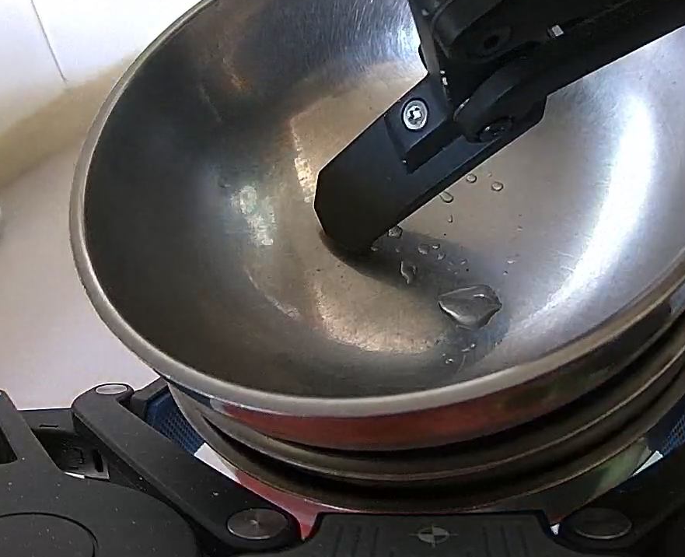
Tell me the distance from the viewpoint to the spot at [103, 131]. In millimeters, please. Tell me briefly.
From where the picture was taken, the spot at [103, 131] is about 111 mm away.
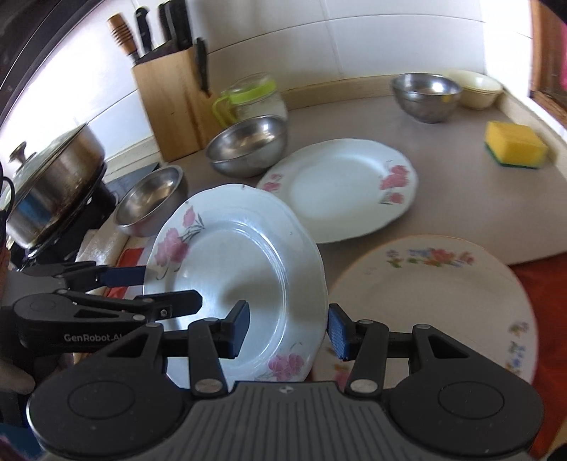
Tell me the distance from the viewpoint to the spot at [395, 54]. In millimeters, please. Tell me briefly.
From where the picture was taken, the spot at [395, 54] is about 359 mm away.
